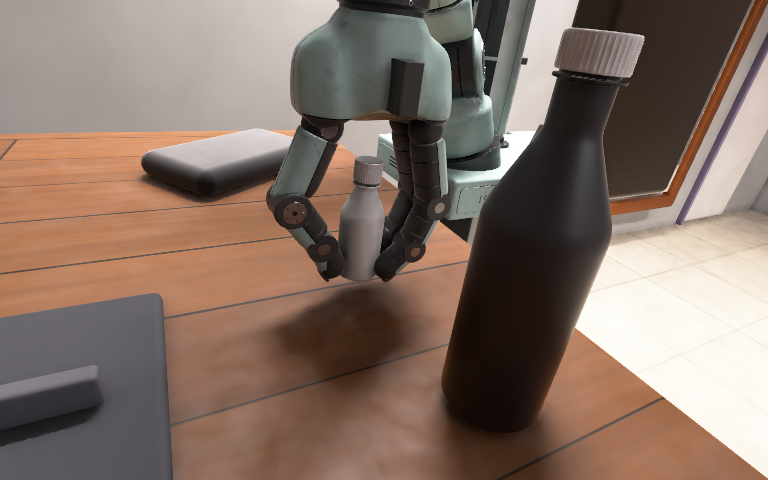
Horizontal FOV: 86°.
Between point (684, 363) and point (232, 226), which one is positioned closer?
point (232, 226)

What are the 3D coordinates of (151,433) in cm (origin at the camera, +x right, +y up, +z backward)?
(-12.0, -10.0, -21.4)

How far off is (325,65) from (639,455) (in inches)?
11.80

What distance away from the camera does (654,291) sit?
82.86 inches

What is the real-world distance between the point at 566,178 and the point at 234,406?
0.224 meters

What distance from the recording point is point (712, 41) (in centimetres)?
68.3

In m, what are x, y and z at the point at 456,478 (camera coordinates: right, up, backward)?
(0.039, -0.130, -0.224)

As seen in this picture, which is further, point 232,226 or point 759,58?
point 759,58

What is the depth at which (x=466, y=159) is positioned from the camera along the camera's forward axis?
781 mm

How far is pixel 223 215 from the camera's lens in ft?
1.537

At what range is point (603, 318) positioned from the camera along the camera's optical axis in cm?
185.0

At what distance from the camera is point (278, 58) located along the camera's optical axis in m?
1.295

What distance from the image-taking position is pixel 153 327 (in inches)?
11.07

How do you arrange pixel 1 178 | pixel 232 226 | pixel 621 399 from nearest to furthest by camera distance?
pixel 621 399, pixel 232 226, pixel 1 178

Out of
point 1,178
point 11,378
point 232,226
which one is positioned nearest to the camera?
point 11,378

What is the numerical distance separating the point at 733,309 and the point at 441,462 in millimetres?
2480

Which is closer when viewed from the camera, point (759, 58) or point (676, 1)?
point (676, 1)

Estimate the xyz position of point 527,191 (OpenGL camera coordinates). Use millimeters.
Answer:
(67, 23, -193)

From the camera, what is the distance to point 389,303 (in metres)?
0.356

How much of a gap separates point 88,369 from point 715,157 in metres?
3.485

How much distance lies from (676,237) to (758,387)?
142.9 centimetres

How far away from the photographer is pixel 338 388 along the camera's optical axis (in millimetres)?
269

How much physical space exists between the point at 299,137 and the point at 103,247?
24.8 centimetres
